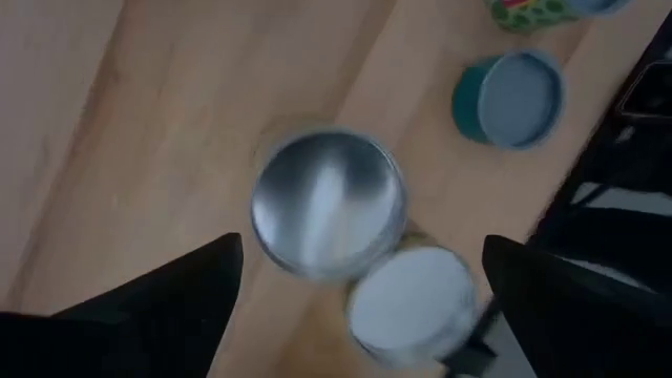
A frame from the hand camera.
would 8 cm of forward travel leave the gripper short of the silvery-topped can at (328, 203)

no

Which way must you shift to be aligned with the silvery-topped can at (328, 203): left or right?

left

